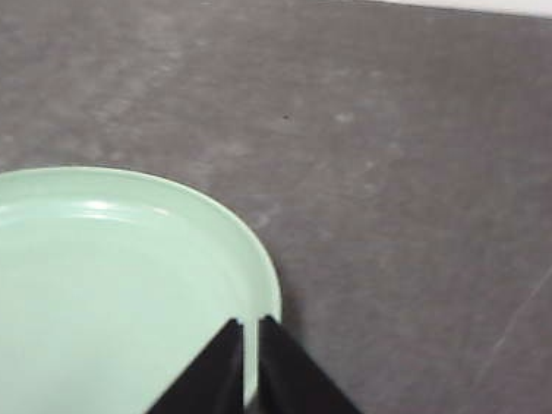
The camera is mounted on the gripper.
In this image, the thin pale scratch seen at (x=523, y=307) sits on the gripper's right.
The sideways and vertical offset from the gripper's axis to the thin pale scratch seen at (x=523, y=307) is 5 inches to the right and 4 inches down.
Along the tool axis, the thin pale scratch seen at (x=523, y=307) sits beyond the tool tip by 6 inches.
